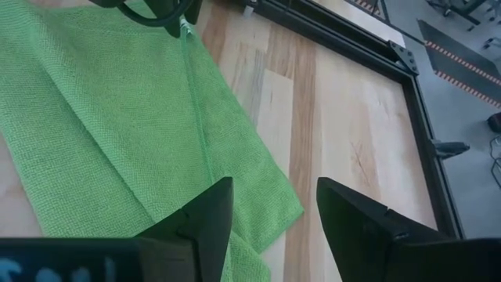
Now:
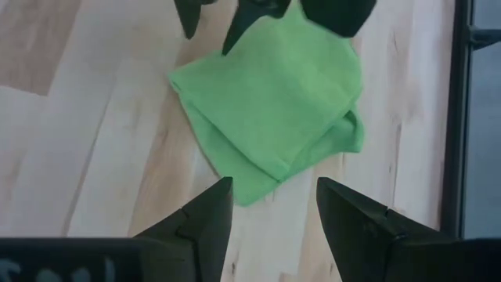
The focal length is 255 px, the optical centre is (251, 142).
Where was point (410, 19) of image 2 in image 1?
[371, 137]
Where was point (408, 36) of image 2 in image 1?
[372, 154]
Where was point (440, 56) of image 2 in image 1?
[411, 171]
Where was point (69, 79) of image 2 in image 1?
out of view
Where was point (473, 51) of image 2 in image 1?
[443, 164]
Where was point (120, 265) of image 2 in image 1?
on the gripper
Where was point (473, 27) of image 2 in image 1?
[435, 139]
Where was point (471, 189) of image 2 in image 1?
out of view
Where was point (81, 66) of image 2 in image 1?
out of view
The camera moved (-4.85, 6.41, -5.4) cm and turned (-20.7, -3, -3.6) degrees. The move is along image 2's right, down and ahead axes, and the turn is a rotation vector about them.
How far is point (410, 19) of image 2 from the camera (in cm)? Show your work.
In image 1: (371, 137)
Lens distortion: small
Corrected for the turn = (371, 137) rotated by (20.7, 3, 3.6) degrees = (400, 48)
Shift in y = 48 - 19 = 29 px
Pixels from centre = 48 - 142 = -94 px
Depth = (focal length × move down - pixels from centre × move ahead) / shift = (255 × 6.41 - (-94) × (-5.4)) / 29 = (1634.55 - 507.6) / 29 = 1126.95 / 29 = 38.9 cm
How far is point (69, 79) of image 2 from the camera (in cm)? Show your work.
In image 1: out of view, so can't triangulate
Depth by eye ≈ 21.1 cm
